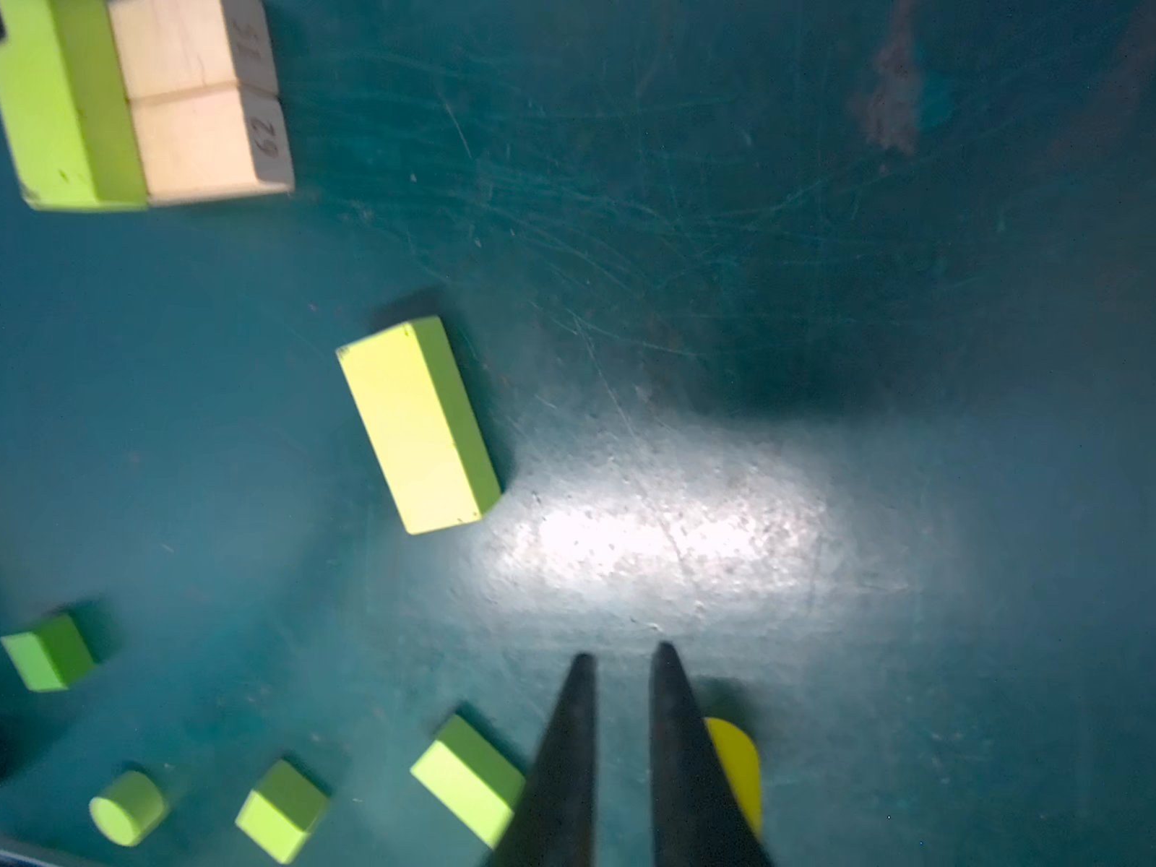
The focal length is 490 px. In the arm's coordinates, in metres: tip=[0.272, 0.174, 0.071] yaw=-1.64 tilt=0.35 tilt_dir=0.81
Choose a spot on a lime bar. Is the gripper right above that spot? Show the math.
Lime bar: pixel (398, 365)
Where the gripper would land: (660, 521)
Error right in the image ≈ -0.078 m
Error up in the image ≈ 0.046 m
Image right, in the arm's axes = (cos(yaw), sin(yaw)) = (cos(-1.64), sin(-1.64)) = (-0.069, -0.998)
Image up, in the arm's axes = (-sin(yaw), cos(yaw)) = (0.998, -0.069)
Move = error right × image right + error up × image up = -0.078 × (-0.069, -0.998) + 0.046 × (0.998, -0.069) = (0.051, 0.075) m
New position = tip + move = (0.272, 0.174) + (0.051, 0.075) = (0.323, 0.249) m
Length of the move = √(0.051² + 0.075²) = 0.091 m
Lined up (within 0.02 m)? 0.091 ≥ 0.02, so no
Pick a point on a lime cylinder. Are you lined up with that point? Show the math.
Lime cylinder: pixel (128, 808)
Where the gripper would land: (660, 521)
Error right in the image ≈ -0.281 m
Error up in the image ≈ -0.188 m
Image right, in the arm's axes = (cos(yaw), sin(yaw)) = (cos(-1.64), sin(-1.64)) = (-0.069, -0.998)
Image up, in the arm's axes = (-sin(yaw), cos(yaw)) = (0.998, -0.069)
Move = error right × image right + error up × image up = -0.281 × (-0.069, -0.998) + (-0.188) × (0.998, -0.069) = (-0.168, 0.293) m
New position = tip + move = (0.272, 0.174) + (-0.168, 0.293) = (0.104, 0.467) m
Length of the move = √((-0.168)² + 0.293²) = 0.338 m
Lined up (within 0.02 m)? 0.338 ≥ 0.02, so no
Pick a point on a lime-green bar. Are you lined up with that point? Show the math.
Lime-green bar: pixel (55, 70)
Where the gripper would land: (660, 521)
Error right in the image ≈ -0.167 m
Error up in the image ≈ 0.123 m
Image right, in the arm's axes = (cos(yaw), sin(yaw)) = (cos(-1.64), sin(-1.64)) = (-0.069, -0.998)
Image up, in the arm's axes = (-sin(yaw), cos(yaw)) = (0.998, -0.069)
Move = error right × image right + error up × image up = -0.167 × (-0.069, -0.998) + 0.123 × (0.998, -0.069) = (0.134, 0.158) m
New position = tip + move = (0.272, 0.174) + (0.134, 0.158) = (0.406, 0.332) m
Length of the move = √(0.134² + 0.158²) = 0.207 m
Lined up (within 0.02 m)? 0.207 ≥ 0.02, so no
